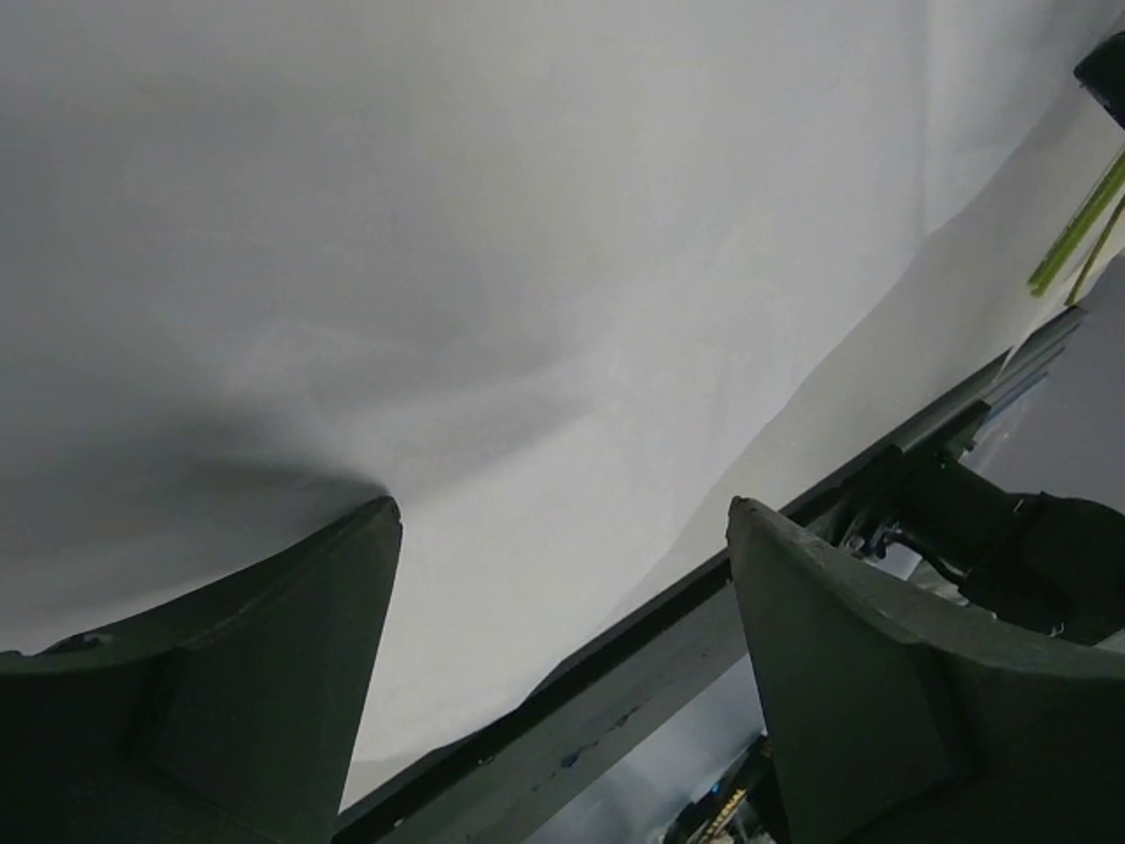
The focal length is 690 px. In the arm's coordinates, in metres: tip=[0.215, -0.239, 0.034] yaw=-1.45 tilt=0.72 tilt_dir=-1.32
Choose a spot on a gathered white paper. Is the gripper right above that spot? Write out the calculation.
Gathered white paper: at (498, 262)
Spot straight below the gripper: (498, 457)
Gap right in the image: about 0.004 m
Gap up in the image: about 0.051 m
Image right, in the arm's axes = (cos(yaw), sin(yaw)) = (cos(-1.45), sin(-1.45)) = (0.121, -0.993)
Image up, in the arm's axes = (-sin(yaw), cos(yaw)) = (0.993, 0.121)
Move = gap right * image right + gap up * image up = 0.004 * (0.121, -0.993) + 0.051 * (0.993, 0.121) = (0.051, 0.002) m
Target = tip + move = (0.215, -0.239) + (0.051, 0.002) = (0.266, -0.237) m
Length of the move = sqrt(0.051^2 + 0.002^2) = 0.051 m
Lined up (within 0.02 m)? 0.051 >= 0.02, so no
